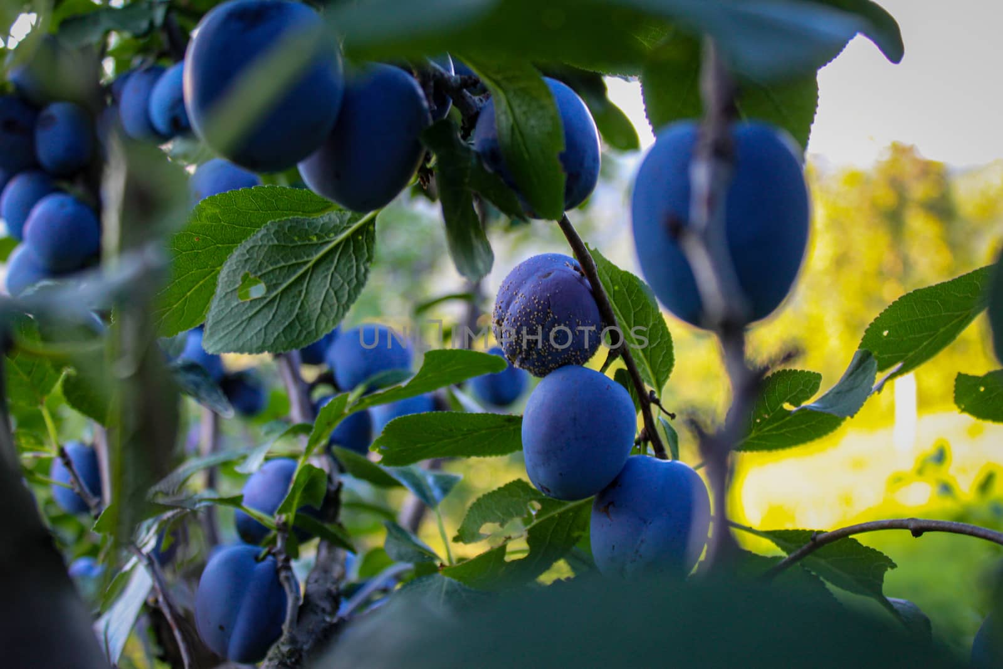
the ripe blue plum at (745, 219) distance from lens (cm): 24
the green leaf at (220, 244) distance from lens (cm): 34
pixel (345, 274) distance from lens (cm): 34
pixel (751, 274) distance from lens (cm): 24
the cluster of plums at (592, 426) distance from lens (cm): 33
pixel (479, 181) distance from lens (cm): 29
